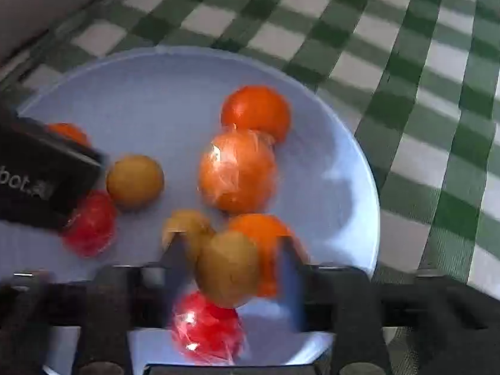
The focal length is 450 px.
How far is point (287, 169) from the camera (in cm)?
22.7
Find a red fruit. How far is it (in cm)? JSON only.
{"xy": [91, 229], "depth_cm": 18.5}
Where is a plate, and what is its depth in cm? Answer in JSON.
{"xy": [157, 101], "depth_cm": 24.9}
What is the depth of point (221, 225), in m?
0.21
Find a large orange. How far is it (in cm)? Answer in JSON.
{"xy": [256, 109], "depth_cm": 22.3}
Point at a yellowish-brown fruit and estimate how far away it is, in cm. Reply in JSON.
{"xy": [230, 266], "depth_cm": 12.8}
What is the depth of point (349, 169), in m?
0.22
